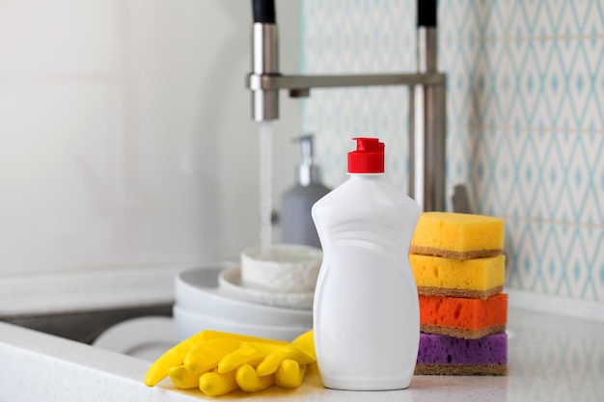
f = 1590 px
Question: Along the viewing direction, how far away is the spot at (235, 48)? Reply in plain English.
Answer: The camera is separated from the spot at (235, 48) by 2.10 m.

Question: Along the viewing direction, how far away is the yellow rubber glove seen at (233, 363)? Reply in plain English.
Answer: The camera is separated from the yellow rubber glove seen at (233, 363) by 1.41 m.

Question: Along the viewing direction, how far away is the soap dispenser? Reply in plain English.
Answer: The camera is separated from the soap dispenser by 1.94 m.

